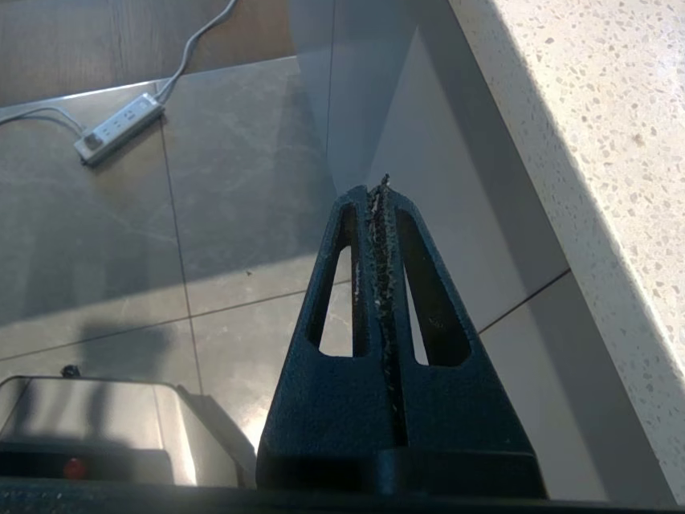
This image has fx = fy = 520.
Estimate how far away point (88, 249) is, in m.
1.038
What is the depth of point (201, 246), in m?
1.058
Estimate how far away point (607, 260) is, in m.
0.225
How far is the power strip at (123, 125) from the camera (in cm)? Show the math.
Actual span ~ 20.1 cm
Edge pixels: (80, 157), (156, 101)
Span in the image = sqrt((156 - 80)**2 + (157 - 101)**2) = 94 px
Depth = focal length * actual span / span in the image = 520 * 20.1 / 94 = 111.2 cm
